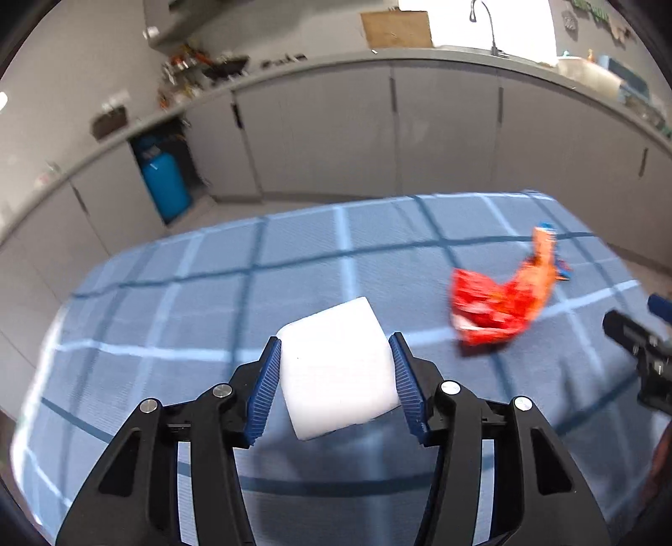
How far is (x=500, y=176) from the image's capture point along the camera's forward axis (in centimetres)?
87.9

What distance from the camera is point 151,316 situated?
24.5 cm

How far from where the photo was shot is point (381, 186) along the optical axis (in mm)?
1163

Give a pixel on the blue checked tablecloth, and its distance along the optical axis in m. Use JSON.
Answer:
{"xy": [210, 294], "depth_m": 0.258}

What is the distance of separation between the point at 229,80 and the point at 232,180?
2.184 feet

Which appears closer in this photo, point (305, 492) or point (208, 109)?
point (305, 492)

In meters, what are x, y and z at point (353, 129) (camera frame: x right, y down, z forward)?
(0.088, -0.643, 1.006)

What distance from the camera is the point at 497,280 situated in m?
0.213

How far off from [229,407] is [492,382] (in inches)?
6.75

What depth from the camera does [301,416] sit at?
0.322 ft

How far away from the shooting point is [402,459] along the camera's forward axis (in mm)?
125

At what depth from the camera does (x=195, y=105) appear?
1.133m

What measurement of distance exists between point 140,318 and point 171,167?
5.139ft

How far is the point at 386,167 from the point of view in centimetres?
108.6

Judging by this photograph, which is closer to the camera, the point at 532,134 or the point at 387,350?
the point at 387,350

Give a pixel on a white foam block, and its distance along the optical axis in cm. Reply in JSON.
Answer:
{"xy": [338, 370], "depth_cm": 10.8}

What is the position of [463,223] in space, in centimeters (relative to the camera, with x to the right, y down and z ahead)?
(15.6, -6.3, 27.8)

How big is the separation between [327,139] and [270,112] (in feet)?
1.084

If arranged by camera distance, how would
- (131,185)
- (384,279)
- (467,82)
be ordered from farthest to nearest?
(131,185)
(467,82)
(384,279)
